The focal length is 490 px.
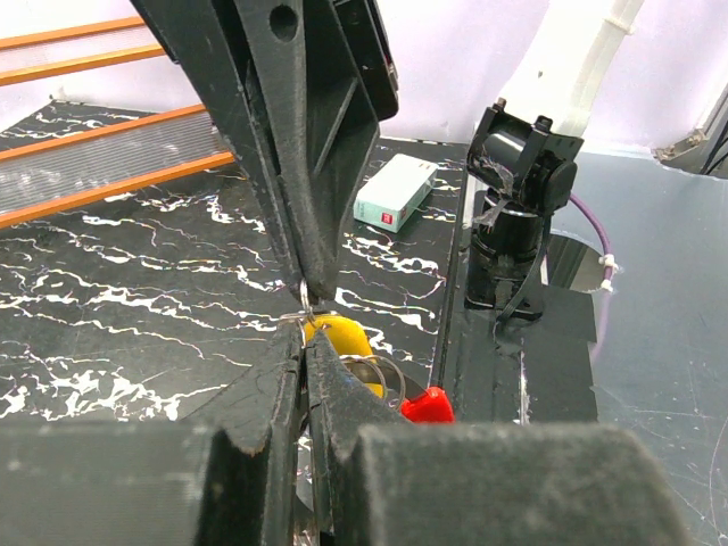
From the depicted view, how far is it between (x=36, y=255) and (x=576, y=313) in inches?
21.76

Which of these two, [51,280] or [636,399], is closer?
[636,399]

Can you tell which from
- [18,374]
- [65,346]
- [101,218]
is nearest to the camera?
[18,374]

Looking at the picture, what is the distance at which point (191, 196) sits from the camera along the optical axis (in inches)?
23.39

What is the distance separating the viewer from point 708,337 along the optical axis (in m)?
0.466

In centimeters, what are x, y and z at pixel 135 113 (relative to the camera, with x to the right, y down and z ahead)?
(-37.6, -26.4, 77.5)

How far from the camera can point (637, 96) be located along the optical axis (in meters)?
0.692

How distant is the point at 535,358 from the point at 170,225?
40.6 cm

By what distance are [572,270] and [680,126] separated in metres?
0.341

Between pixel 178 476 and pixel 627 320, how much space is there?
51.1cm

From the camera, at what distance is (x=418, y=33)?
68.5 centimetres

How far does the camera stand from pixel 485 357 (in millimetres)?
433

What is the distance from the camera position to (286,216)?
14.8 centimetres

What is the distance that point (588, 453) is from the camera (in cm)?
3.3

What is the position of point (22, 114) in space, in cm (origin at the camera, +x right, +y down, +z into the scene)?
(-57.1, -26.6, 76.1)

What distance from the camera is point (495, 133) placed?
1.461ft

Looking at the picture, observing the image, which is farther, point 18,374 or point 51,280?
point 51,280
